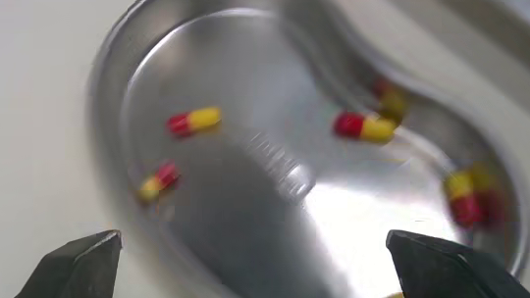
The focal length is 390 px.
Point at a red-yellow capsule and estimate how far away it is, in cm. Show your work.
Location: (184, 124)
Edge pixels: (169, 128), (220, 115)
Apparent span = sqrt((220 - 169)^2 + (128 - 115)^2) = 53 px
Real span ≈ 2.3 cm
Depth = focal length * real span / apparent span = 390 * 2.3 / 53 = 16.9 cm
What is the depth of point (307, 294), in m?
0.142
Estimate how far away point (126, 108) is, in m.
0.170
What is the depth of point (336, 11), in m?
0.179
